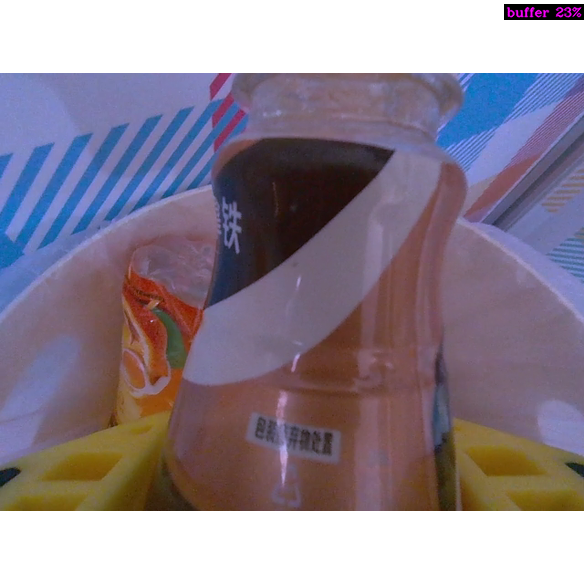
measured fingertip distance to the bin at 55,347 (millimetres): 107
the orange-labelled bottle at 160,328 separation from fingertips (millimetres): 84
